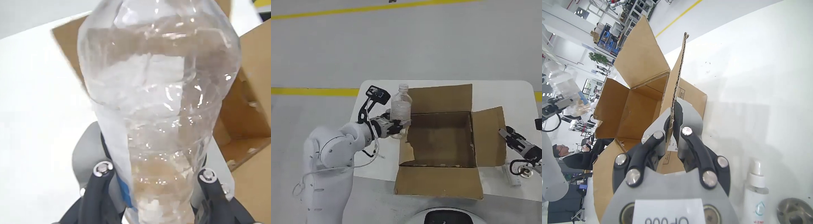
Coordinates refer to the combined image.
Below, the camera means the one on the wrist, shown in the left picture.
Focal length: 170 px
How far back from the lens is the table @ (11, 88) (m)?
0.459 m.
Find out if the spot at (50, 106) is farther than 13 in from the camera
Yes.
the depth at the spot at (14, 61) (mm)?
474 mm.
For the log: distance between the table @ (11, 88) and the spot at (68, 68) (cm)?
14.8 cm.
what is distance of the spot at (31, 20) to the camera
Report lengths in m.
0.505 m.
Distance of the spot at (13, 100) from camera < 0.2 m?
No.
